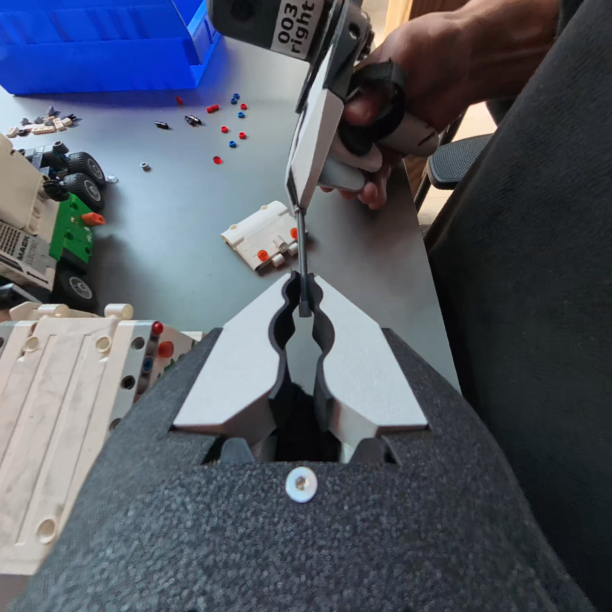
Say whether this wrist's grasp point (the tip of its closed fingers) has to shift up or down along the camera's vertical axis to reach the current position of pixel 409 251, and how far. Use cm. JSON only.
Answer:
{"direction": "up", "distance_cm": 2.9}

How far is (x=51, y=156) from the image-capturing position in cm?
23.0

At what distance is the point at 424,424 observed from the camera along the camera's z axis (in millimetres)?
64

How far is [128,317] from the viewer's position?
4.76 inches

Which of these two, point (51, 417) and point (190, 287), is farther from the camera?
point (190, 287)

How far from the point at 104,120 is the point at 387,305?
0.404m

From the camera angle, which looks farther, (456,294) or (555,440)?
(456,294)

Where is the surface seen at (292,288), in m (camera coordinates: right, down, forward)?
(-0.007, -0.009, 0.127)

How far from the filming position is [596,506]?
105 millimetres

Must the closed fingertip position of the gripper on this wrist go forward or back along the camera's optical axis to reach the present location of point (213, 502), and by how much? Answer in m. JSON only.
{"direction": "back", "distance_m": 0.106}

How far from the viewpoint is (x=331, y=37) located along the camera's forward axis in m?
0.165

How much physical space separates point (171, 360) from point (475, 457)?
0.127m

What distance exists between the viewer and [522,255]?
0.138m

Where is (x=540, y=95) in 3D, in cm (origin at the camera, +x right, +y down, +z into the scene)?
(11.5, -10.4, 12.7)

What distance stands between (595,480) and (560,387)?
3.7 cm

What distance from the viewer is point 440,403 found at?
6.9 centimetres

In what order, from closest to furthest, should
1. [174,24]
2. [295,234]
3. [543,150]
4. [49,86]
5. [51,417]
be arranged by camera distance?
1. [51,417]
2. [543,150]
3. [295,234]
4. [174,24]
5. [49,86]

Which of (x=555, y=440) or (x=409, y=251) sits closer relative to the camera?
(x=555, y=440)

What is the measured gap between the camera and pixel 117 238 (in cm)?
22.5

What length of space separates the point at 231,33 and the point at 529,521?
11.73 inches

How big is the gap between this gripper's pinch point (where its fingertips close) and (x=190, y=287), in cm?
10.0

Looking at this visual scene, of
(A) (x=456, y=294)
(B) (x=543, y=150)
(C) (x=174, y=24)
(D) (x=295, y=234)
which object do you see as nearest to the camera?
(B) (x=543, y=150)

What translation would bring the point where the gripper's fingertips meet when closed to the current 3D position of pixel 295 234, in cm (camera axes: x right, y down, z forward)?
(-0.8, -4.2, 5.1)

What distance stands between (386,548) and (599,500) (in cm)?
12.9

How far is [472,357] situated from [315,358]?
0.329ft

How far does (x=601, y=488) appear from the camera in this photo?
104 mm

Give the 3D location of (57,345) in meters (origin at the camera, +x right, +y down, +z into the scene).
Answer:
(-0.109, 0.017, 0.112)
